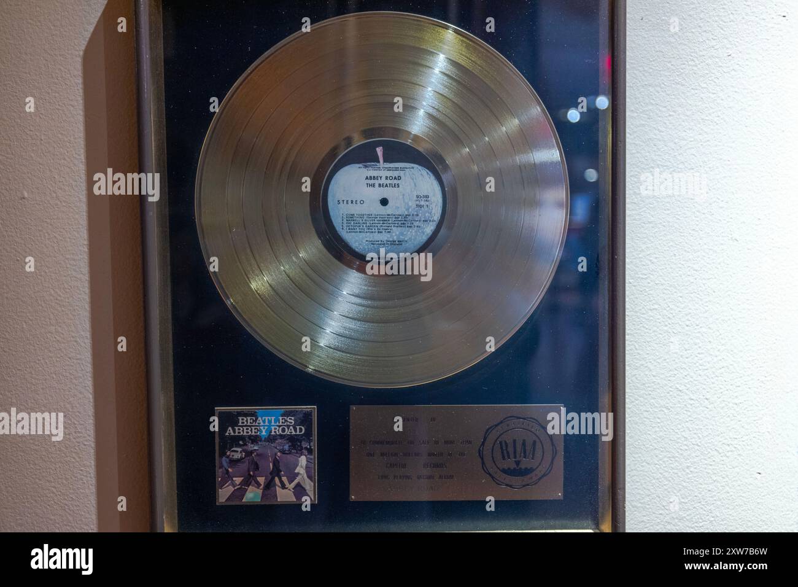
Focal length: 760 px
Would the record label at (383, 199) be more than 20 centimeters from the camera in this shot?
Yes

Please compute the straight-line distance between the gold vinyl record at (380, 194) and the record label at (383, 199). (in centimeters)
Estimated: 0.5 centimeters.

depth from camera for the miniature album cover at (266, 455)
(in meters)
The camera is 0.620 meters from the miniature album cover at (266, 455).

